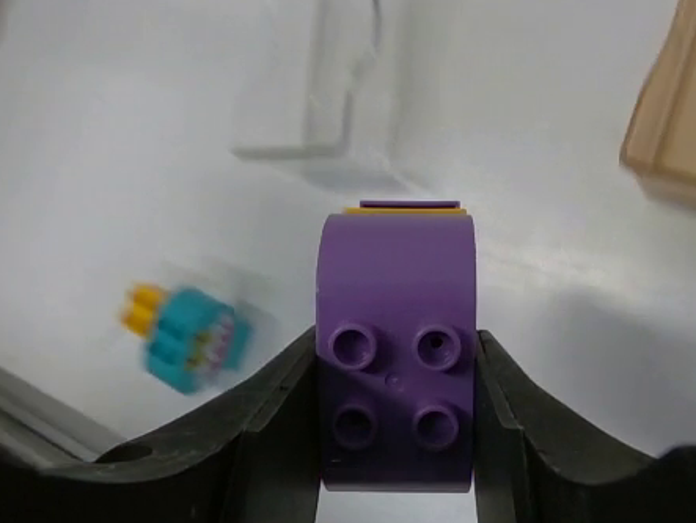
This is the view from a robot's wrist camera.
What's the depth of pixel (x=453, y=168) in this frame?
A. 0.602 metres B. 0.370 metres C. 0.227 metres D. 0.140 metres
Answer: B
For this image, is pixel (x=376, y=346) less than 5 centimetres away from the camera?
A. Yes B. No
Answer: B
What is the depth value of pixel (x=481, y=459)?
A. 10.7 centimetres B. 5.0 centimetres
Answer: A
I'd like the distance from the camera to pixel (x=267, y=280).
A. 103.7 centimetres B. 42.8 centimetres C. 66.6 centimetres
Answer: B
